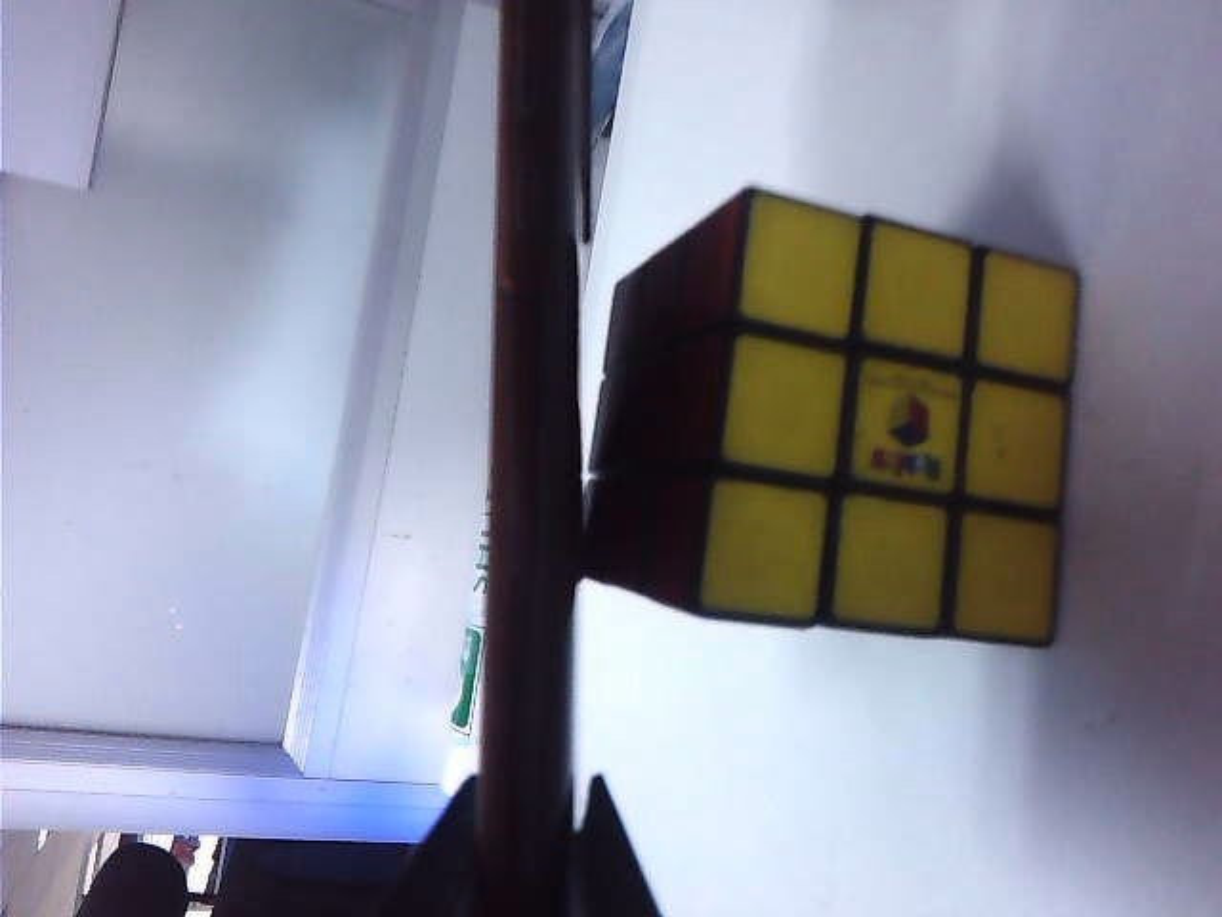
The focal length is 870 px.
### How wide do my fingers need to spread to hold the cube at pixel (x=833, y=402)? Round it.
Just about 8 centimeters.

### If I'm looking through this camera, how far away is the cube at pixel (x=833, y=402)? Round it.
About 12 centimeters.

